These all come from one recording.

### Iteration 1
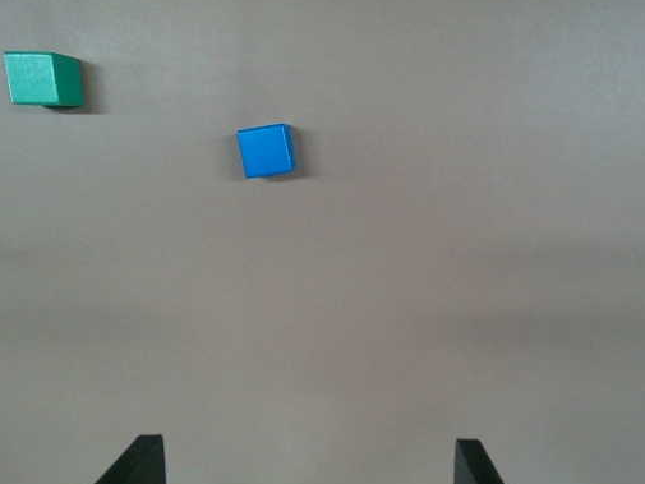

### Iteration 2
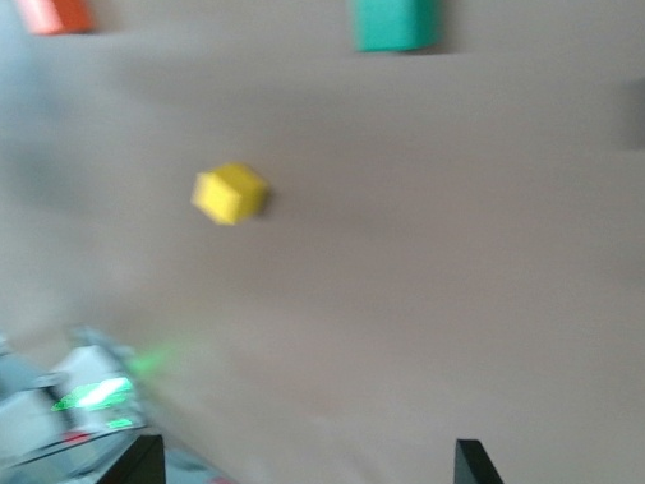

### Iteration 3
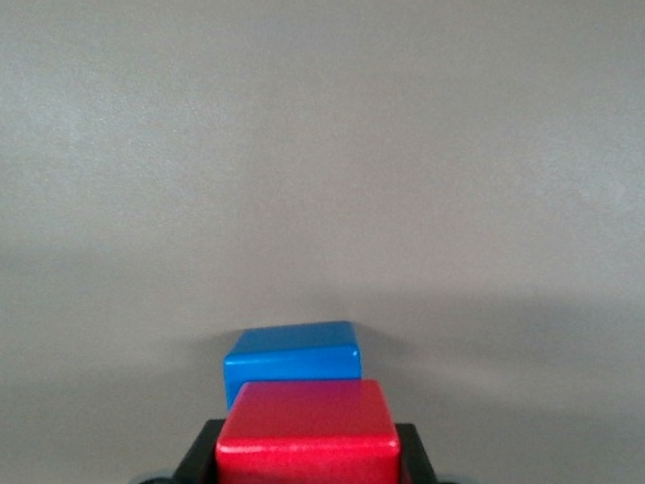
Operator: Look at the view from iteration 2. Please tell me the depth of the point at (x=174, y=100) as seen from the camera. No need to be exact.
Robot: approximately 0.64 metres
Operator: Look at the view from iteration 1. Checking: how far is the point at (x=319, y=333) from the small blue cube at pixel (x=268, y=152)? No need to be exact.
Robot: approximately 0.23 metres
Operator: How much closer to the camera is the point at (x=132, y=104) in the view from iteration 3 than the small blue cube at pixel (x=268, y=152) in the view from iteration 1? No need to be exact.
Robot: 0.30 metres
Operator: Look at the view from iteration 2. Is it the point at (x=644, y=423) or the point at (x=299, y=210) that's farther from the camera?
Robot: the point at (x=299, y=210)
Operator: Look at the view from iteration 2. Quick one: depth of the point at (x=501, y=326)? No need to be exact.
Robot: approximately 0.49 metres
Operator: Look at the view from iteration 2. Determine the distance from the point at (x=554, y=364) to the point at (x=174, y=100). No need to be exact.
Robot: approximately 0.54 metres
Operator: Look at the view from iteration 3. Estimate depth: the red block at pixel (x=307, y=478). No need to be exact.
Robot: approximately 0.13 metres
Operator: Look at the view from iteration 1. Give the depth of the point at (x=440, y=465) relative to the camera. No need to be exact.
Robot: approximately 0.64 metres
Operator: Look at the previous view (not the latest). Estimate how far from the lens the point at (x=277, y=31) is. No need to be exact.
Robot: approximately 0.51 metres
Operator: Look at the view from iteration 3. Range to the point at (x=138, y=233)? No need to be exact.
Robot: approximately 0.22 metres
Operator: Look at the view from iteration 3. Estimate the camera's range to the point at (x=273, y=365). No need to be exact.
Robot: approximately 0.18 metres
